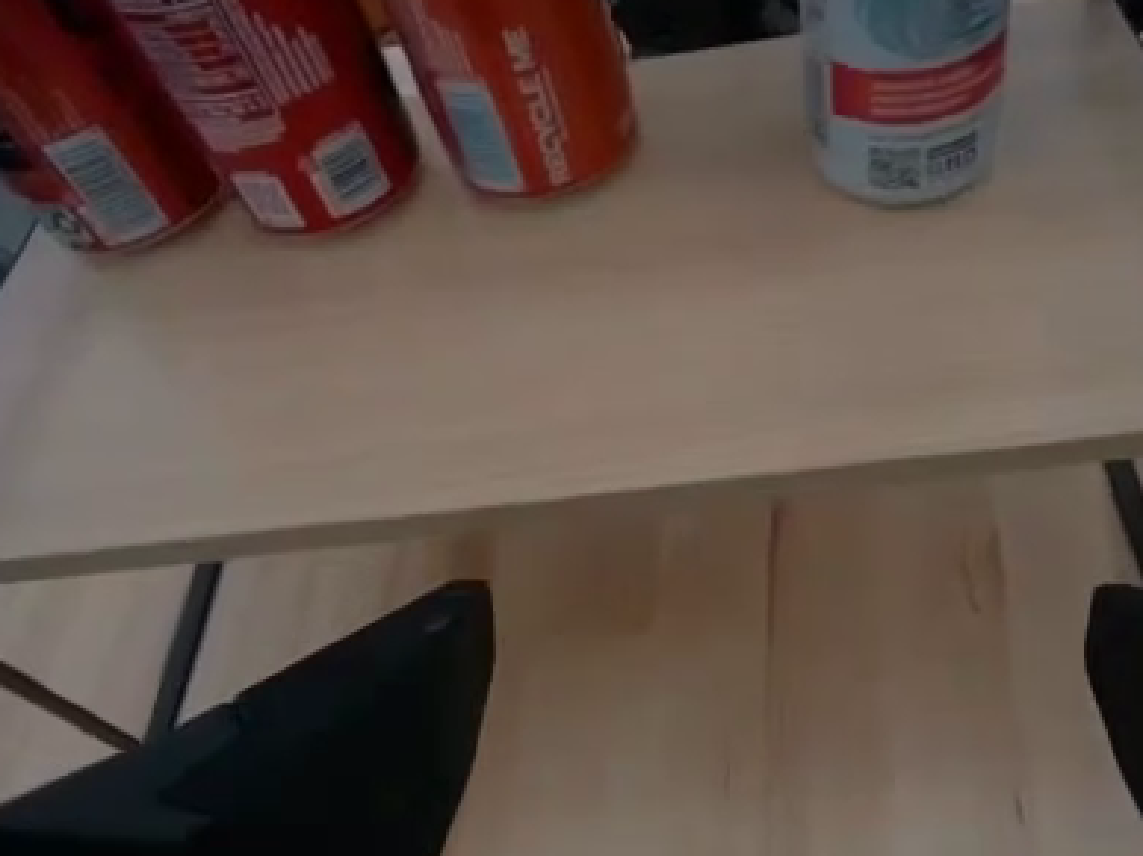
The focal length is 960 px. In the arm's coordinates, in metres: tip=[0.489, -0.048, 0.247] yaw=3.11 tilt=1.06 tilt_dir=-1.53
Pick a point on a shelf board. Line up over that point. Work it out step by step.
Shelf board: pixel (899, 296)
Going straight down, the gripper lands: below the picture
Gap right in the picture ≈ 0.031 m
Gap up in the picture ≈ 0.157 m
Picture right, in the arm's axes = (cos(yaw), sin(yaw)) = (cos(3.11), sin(3.11)) = (-1.000, 0.032)
Picture up, in the arm's axes = (-sin(yaw), cos(yaw)) = (-0.032, -1.000)
Move = gap right · picture right + gap up · picture up = 0.031 · (-1.000, 0.032) + 0.157 · (-0.032, -1.000) = (-0.036, -0.156) m
New position = tip + move = (0.489, -0.048) + (-0.036, -0.156) = (0.453, -0.204) m
Distance to move = √((-0.036)² + (-0.156)²) = 0.160 m
Lined up before moving (within 0.02 m)? 0.160 ≥ 0.02, so no
